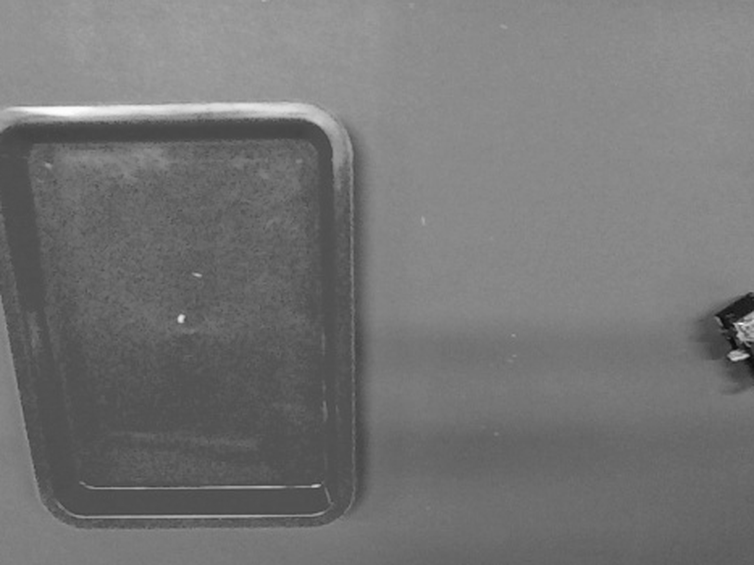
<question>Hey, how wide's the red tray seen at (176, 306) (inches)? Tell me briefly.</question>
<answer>Best guess: 10.5 inches.</answer>
